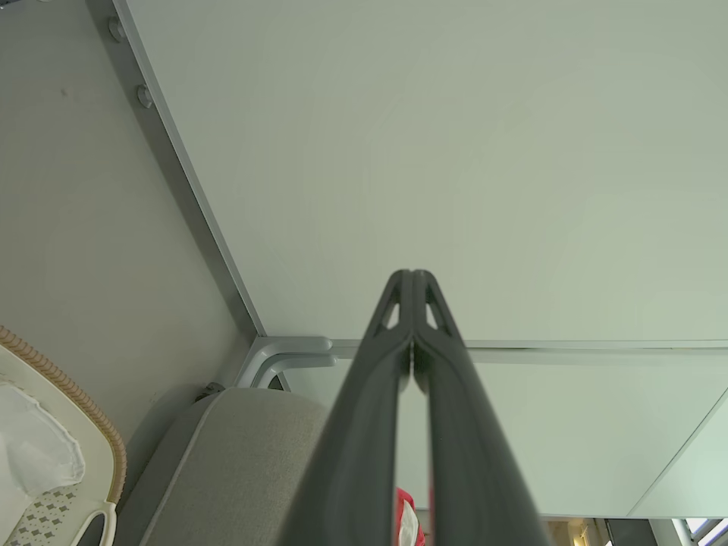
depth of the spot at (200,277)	0.854 metres.
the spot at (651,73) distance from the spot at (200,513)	0.950 metres.
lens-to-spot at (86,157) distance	0.604 metres.
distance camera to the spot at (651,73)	0.487 metres.
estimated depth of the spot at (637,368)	0.791 metres.
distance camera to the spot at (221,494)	0.585 metres.
